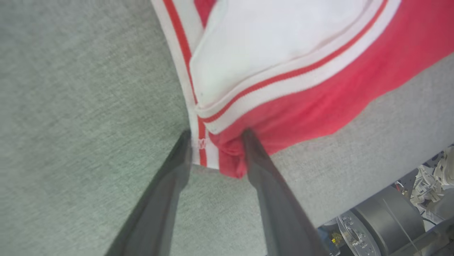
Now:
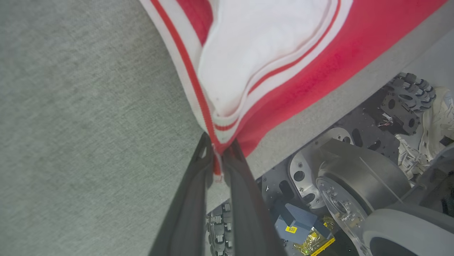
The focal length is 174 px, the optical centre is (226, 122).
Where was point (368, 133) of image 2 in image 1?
hidden
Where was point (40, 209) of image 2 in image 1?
out of view
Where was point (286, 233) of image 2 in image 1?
hidden
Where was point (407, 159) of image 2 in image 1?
[421, 185]
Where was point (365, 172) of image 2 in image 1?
[383, 211]
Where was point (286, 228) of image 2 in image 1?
hidden
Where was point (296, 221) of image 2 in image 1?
hidden
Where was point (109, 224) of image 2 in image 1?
out of view
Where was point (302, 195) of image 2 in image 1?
hidden
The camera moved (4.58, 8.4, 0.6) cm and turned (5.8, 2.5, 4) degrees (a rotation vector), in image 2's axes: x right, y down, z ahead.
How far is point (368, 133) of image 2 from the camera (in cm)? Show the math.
Match in image 1: hidden, so can't triangulate
Estimated depth: about 41.0 cm
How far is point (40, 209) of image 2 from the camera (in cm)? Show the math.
Match in image 1: out of view, so can't triangulate
Estimated depth: about 11.0 cm
